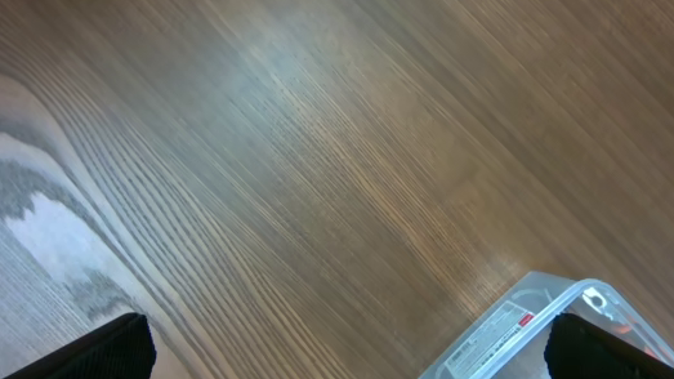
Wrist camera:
Taking depth into account, the point at column 330, row 294 and the point at column 419, row 151 are 160 mm apart.
The distance between the camera and the point at column 599, row 334 comes out to 78 mm.
The actual distance between the point at column 571, row 182 and the point at column 599, row 334 is close to 368 mm.
The camera is separated from the point at column 571, row 182 by 398 mm.
The point at column 331, row 9 lies at roughly 403 mm from the camera.
